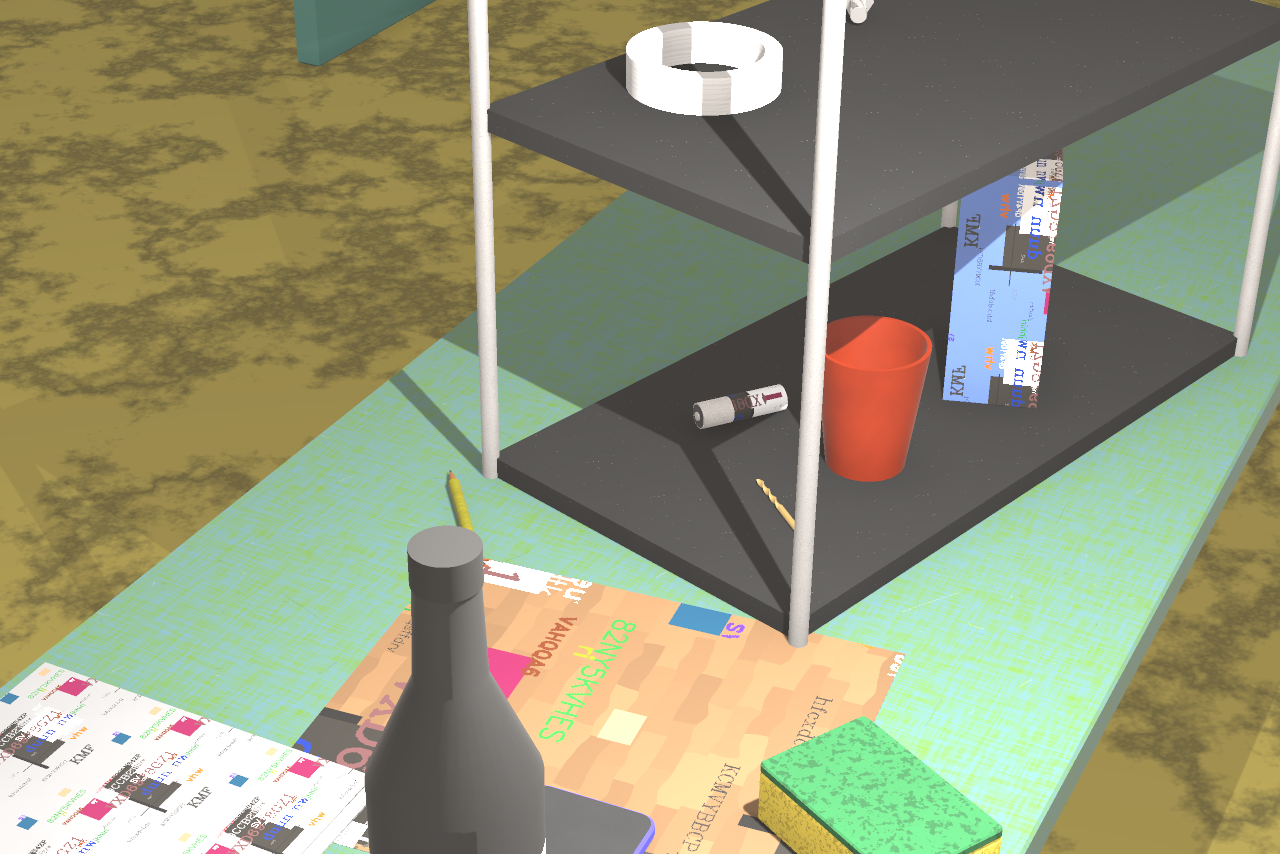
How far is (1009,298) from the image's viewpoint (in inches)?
58.82

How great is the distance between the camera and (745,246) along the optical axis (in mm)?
1786

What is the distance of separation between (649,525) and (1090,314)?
0.45 meters

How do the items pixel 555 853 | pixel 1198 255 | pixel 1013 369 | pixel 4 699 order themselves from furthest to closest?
pixel 1198 255 > pixel 1013 369 > pixel 4 699 > pixel 555 853

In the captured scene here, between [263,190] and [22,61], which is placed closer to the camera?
[263,190]

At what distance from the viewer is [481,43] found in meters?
1.32

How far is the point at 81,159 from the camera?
12.817 feet

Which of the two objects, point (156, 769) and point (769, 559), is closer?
point (156, 769)

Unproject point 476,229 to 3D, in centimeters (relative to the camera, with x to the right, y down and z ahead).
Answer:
(-10.3, -12.5, 138.4)

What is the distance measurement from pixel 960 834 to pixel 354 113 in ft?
10.39

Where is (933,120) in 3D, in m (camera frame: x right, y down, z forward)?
(0.179, -0.187, 1.334)

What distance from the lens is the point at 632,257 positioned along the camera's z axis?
1.77 meters

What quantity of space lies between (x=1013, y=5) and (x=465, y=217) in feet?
7.46

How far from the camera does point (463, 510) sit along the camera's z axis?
4.684ft

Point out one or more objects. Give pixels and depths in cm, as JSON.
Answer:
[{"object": "bolt", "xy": [858, 9], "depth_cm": 146.1}, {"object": "battery", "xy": [740, 406], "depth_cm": 150.5}]

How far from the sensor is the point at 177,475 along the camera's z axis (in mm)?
3000

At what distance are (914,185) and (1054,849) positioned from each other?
50.98 inches

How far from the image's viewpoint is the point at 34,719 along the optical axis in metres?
1.23
